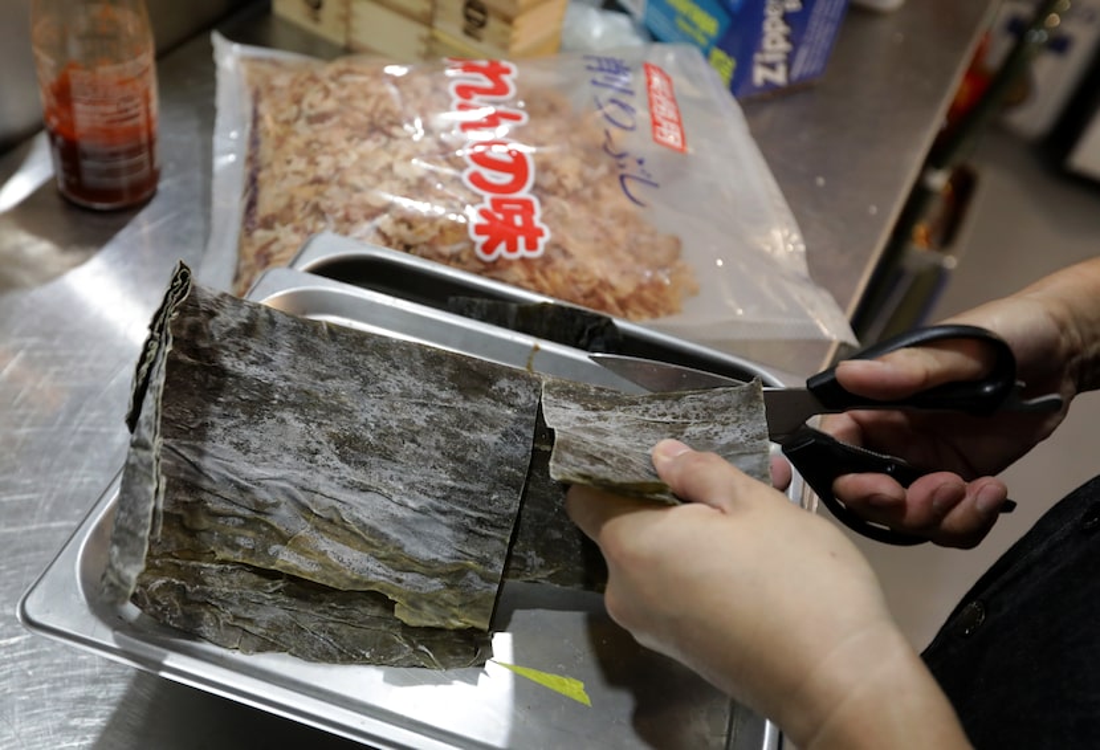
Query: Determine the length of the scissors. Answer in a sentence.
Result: A ruler laid along the scissors would read about 17.7cm.
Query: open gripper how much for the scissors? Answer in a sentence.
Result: The width across the scissors works out to 6.6cm.
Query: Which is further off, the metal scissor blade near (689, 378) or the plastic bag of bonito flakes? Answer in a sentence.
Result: Of the metal scissor blade near (689, 378) and the plastic bag of bonito flakes, the more distant from the viewpoint is the plastic bag of bonito flakes.
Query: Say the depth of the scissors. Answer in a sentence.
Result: The estimated depth of the scissors from the camera is 54.1cm.
